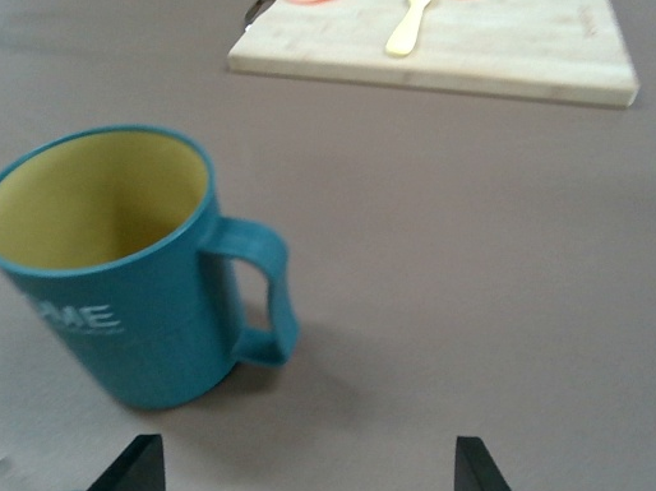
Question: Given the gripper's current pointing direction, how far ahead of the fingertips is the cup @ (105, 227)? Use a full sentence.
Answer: Along the tool axis, the cup sits beyond the tool tip by 72 mm.

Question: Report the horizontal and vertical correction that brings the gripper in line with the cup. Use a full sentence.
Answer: Before approaching the cup, the arm must first move 99 mm left and 80 mm up.

